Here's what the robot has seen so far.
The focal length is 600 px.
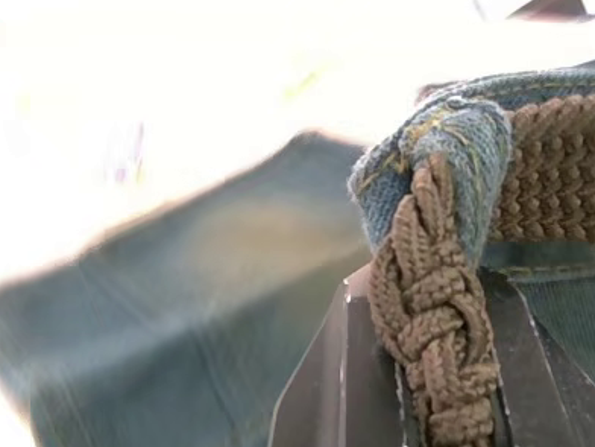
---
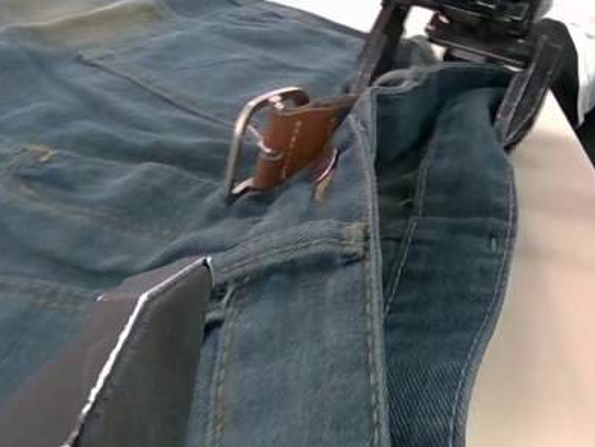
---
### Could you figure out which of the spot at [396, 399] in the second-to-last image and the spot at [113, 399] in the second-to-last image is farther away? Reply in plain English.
the spot at [113, 399] in the second-to-last image

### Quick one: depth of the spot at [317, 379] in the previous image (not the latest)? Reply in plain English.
It's 6.5 centimeters away.

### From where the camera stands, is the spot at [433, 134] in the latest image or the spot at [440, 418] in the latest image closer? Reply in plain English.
The spot at [440, 418] in the latest image, by the look of it.

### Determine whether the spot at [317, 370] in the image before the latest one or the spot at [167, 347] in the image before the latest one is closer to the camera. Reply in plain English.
The spot at [317, 370] in the image before the latest one is closer to the camera.

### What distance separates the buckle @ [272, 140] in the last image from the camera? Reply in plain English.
Roughly 23.1 centimeters from the viewpoint.

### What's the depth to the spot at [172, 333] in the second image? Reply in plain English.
Maybe 8.4 centimeters.

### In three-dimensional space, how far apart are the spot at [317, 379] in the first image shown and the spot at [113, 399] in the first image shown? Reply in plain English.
I get 20.6 centimeters.

